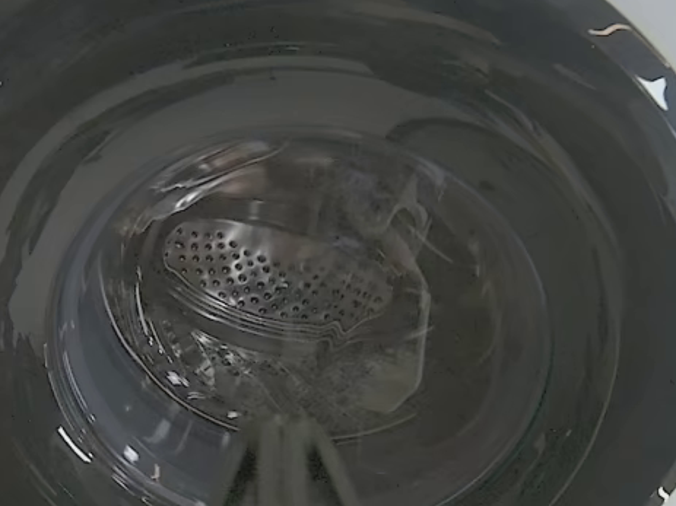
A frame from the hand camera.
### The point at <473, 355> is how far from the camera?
About 46.4cm

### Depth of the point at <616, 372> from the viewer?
About 40.5cm

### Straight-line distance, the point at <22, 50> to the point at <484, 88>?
About 20.5cm

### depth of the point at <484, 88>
About 33.2cm

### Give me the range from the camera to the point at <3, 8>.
About 30.9cm

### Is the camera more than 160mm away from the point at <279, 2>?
Yes

